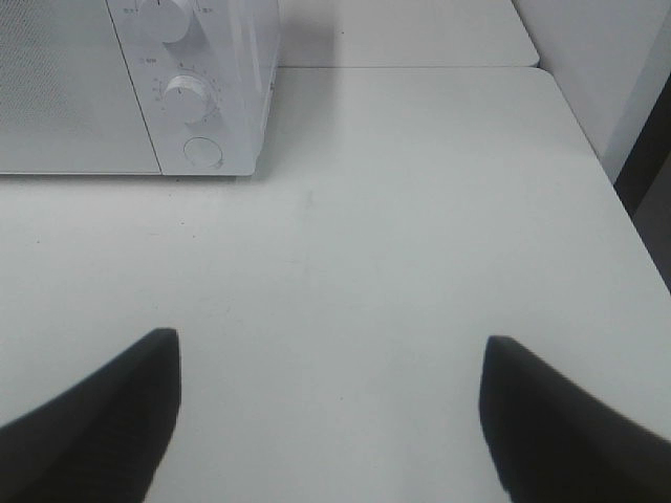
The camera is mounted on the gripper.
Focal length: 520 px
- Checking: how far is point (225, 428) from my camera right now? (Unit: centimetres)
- About 36.1 centimetres from the camera.
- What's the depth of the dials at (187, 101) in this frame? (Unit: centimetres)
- Close to 43.7 centimetres.
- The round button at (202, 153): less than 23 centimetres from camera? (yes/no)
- no
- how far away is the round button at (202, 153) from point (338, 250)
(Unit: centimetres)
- My estimate is 15.9 centimetres.
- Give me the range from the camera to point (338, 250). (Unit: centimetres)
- The camera is 46.8 centimetres from point (338, 250).
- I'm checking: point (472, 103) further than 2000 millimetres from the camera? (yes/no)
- no
